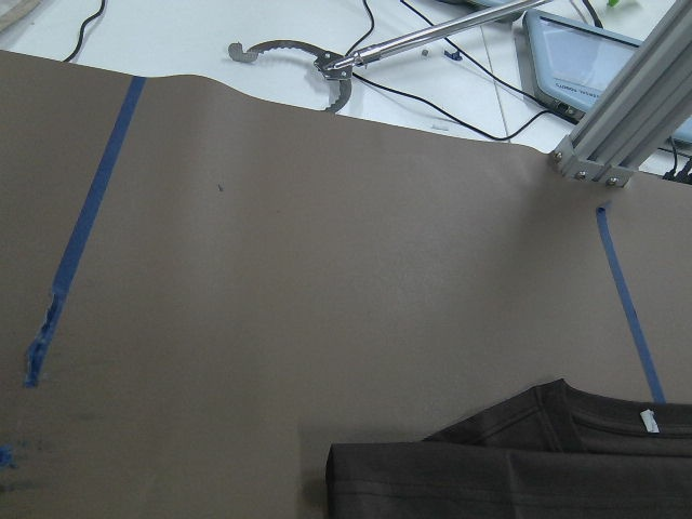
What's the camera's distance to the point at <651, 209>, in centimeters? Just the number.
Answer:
46.3
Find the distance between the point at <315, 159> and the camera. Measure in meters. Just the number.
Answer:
0.399
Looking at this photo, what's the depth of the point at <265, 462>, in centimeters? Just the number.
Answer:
26.9
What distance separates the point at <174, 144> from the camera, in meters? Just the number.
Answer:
0.374
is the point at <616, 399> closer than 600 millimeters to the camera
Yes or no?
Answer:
Yes
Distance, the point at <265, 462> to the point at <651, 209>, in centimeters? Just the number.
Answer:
40.9
